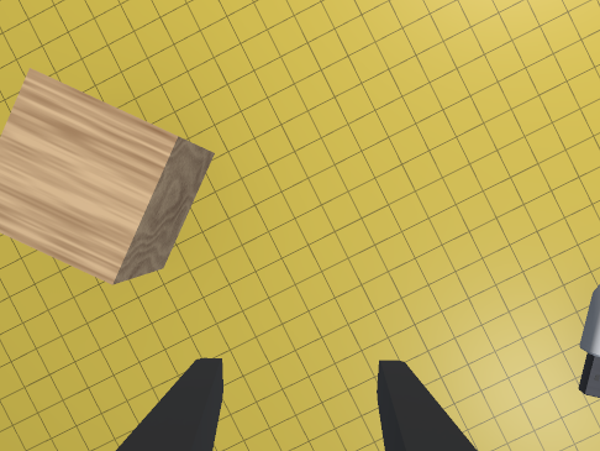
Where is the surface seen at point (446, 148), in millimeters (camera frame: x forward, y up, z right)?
(171, 23, 45)

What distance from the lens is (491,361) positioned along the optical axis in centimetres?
17.2

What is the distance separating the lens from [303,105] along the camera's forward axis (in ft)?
0.571

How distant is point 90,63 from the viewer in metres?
0.178

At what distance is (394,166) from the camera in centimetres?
17.2

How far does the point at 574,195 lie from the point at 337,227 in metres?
0.073

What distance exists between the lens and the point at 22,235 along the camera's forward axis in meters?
0.140

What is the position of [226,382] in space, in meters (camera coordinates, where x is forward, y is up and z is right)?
(0.178, -0.050, -0.023)

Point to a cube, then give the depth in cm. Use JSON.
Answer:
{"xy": [89, 182], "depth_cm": 13.9}

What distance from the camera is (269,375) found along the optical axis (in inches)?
6.96

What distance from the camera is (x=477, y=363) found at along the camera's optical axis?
6.77 inches

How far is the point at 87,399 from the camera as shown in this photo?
18.1cm

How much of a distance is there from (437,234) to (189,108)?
0.086 meters

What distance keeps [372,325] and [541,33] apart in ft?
0.336
